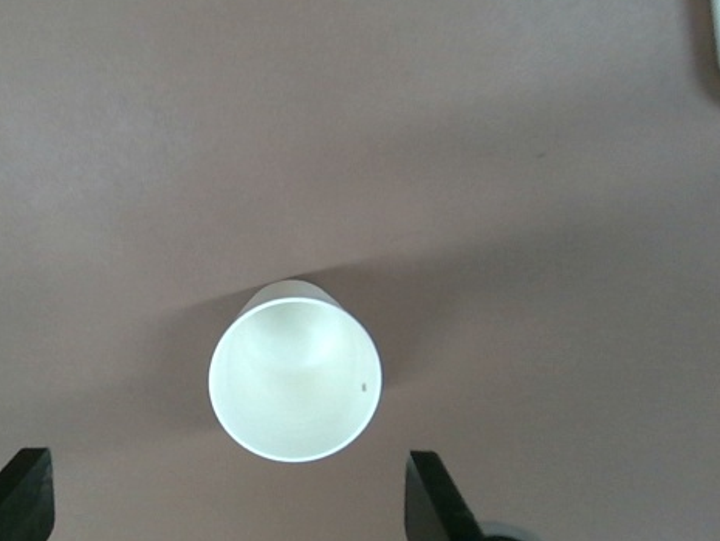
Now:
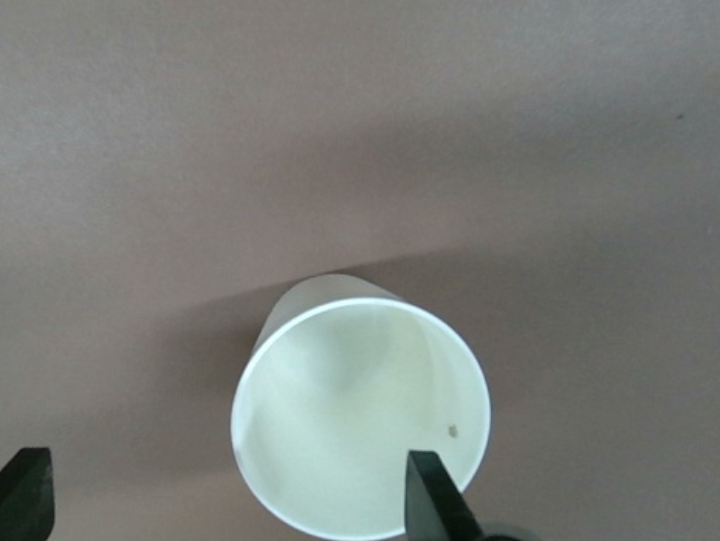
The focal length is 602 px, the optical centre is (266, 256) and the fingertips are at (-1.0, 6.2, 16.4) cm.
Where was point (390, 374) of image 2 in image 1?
[329, 352]
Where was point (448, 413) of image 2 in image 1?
[362, 376]
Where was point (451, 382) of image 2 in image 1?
[362, 354]
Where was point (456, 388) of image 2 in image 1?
[364, 358]
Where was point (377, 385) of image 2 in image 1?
[319, 361]
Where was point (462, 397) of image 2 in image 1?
[368, 364]
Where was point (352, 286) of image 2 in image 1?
[297, 287]
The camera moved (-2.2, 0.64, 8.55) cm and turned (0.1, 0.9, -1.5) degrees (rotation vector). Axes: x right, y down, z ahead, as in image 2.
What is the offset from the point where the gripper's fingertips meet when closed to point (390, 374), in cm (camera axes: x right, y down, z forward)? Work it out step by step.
Match in image 1: (329, 352)
Lens distortion: small
Without the rotation = (329, 352) rotated by (-0.1, -0.9, 1.5) degrees = (317, 354)
Disparity in x = 317 - 390 = -73 px
Pixels from centre = 317 - 266 = 51 px
Depth = (focal length * move right - pixels from centre * move ahead) / disparity = (602 * (-2.2) - 51 * 8.55) / (-73) = (-1324.4 - 436.05) / (-73) = -1760.45 / (-73) = 24.1 cm
Right of the camera = (x - centre x) * depth / focal length = (390 - 266) * 24.1 / 602 = 5.0 cm
Down from the camera = (y - centre y) * depth / focal length = (374 - 256) * 24.1 / 602 = 4.7 cm
From the fingertips = (right, down, depth) - fingertips = (5.0, 4.7, 24.1) - (-1.0, 6.2, 16.4) = (6.0, -1.5, 7.7) cm
Between the fingers? no
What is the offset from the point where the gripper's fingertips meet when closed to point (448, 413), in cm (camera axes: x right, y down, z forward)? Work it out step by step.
Match in image 1: (362, 376)
Lens distortion: small
Without the rotation = (362, 376) rotated by (-0.1, -0.9, 1.5) degrees = (349, 379)
Disparity in x = 349 - 448 = -99 px
Pixels from centre = 349 - 266 = 83 px
Depth = (focal length * move right - pixels from centre * move ahead) / disparity = (602 * (-2.2) - 83 * 8.55) / (-99) = (-1324.4 - 709.65) / (-99) = -2034.05 / (-99) = 20.5 cm
Right of the camera = (x - centre x) * depth / focal length = (448 - 266) * 20.5 / 602 = 6.2 cm
Down from the camera = (y - centre y) * depth / focal length = (413 - 256) * 20.5 / 602 = 5.3 cm
From the fingertips = (right, down, depth) - fingertips = (6.2, 5.3, 20.5) - (-1.0, 6.2, 16.4) = (7.2, -0.9, 4.1) cm
Between the fingers? no
